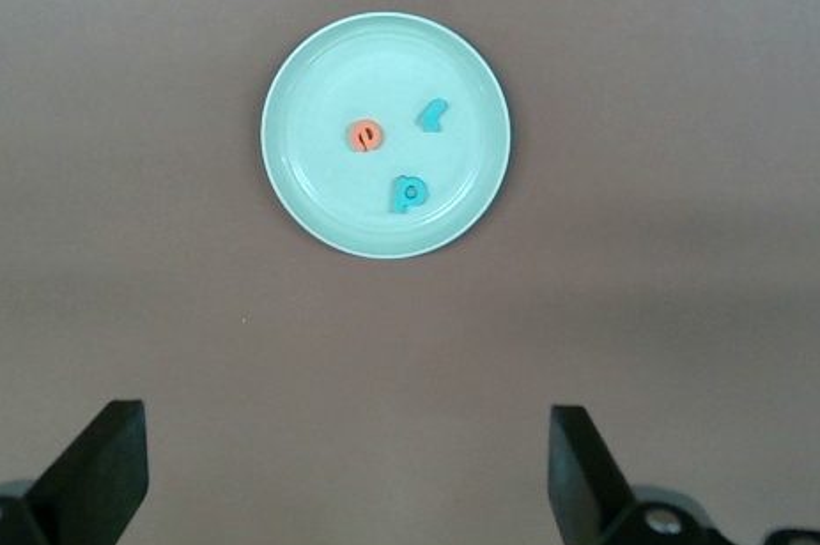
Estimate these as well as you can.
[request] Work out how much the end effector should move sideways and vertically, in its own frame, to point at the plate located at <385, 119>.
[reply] right: 0.3 cm, up: 5.5 cm
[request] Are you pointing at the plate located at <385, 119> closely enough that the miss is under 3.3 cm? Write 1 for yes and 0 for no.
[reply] 0
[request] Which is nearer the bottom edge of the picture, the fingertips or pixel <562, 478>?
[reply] pixel <562, 478>
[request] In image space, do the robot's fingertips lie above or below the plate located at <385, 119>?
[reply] below
